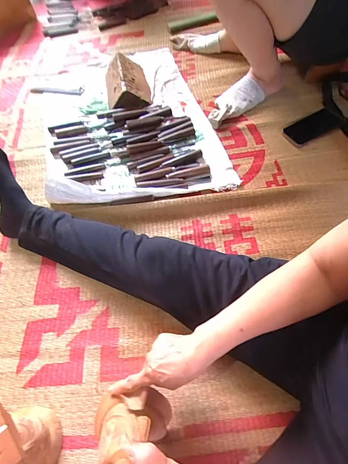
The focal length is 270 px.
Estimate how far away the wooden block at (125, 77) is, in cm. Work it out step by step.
Edge pixels: (121, 53), (121, 108)
Real size ≈ 17.1 cm
Apparent size = 108 − 53 = 55 px
Distance from the camera = focal length × real size ÷ apparent size = 270 × 17.1 ÷ 55 = 83.9 cm
